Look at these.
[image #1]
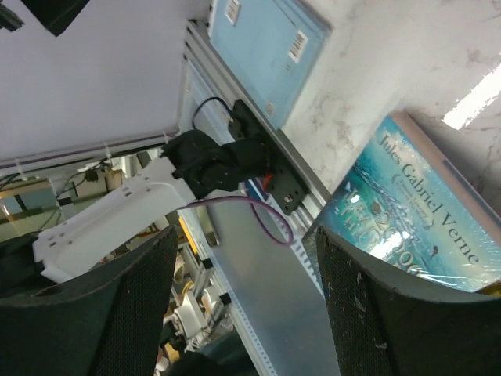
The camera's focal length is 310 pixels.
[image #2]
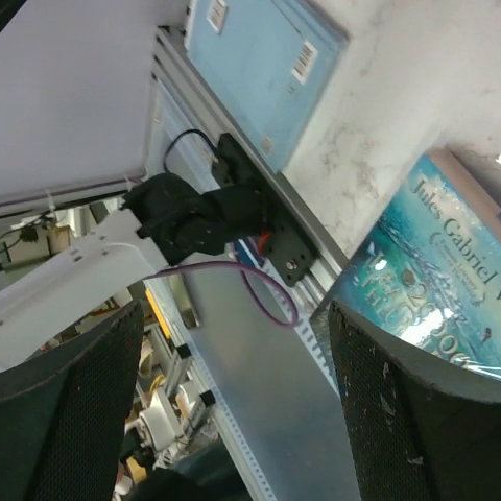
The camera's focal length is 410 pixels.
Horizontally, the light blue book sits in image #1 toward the right.
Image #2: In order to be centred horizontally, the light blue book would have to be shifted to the left.
